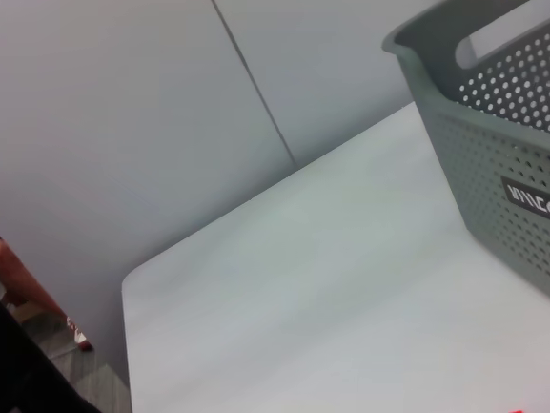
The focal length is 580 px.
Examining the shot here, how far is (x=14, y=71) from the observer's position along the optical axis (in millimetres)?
695

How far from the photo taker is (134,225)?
2.664 ft

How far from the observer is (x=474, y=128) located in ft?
1.28

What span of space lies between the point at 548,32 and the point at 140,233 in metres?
0.56

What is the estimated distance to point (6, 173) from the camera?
0.74 meters

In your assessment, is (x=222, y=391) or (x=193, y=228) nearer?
(x=222, y=391)

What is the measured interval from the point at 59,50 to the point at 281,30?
0.912 ft

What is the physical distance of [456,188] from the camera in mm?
490

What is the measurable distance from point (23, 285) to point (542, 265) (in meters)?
2.41

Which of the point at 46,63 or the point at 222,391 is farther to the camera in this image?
the point at 46,63

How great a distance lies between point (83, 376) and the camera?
212.5 cm

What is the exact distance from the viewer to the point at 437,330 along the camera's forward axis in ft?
1.51

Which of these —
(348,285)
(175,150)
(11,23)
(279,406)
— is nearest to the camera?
(279,406)

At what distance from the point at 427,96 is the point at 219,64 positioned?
0.40 m

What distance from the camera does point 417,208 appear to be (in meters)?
0.62

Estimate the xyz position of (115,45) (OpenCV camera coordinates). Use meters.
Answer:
(-0.193, -0.196, 0.715)

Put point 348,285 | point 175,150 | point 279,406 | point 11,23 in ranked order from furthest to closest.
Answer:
point 175,150, point 11,23, point 348,285, point 279,406

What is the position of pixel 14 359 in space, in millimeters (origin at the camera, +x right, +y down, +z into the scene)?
(-308, 181, 695)

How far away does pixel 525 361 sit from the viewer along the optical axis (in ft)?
1.30

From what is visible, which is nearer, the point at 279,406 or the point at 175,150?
the point at 279,406

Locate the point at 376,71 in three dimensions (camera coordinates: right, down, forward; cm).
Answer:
(14.8, -19.6, 84.1)

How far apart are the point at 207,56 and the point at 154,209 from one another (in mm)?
221

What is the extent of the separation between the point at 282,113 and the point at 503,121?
0.49 metres
